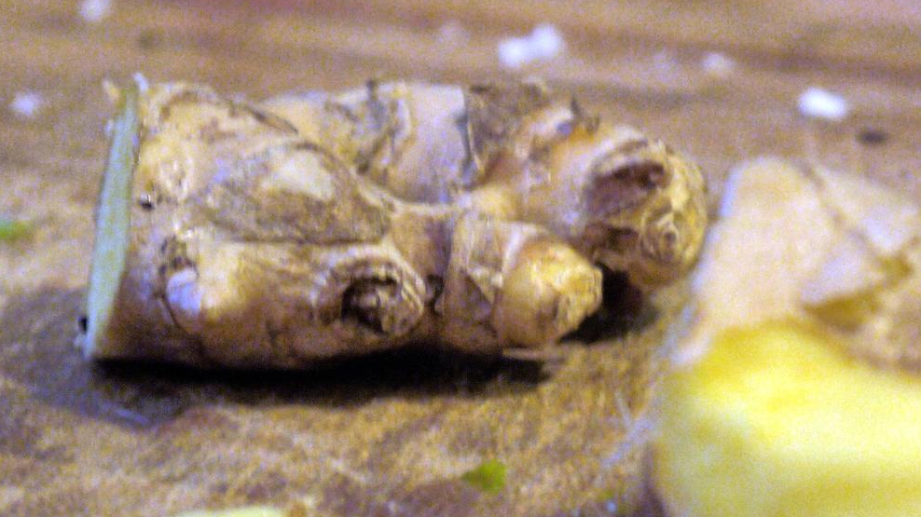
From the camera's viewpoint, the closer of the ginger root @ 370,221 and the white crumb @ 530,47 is the ginger root.
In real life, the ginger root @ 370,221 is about 0.061 metres long.
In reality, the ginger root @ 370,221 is 0.026 metres wide.
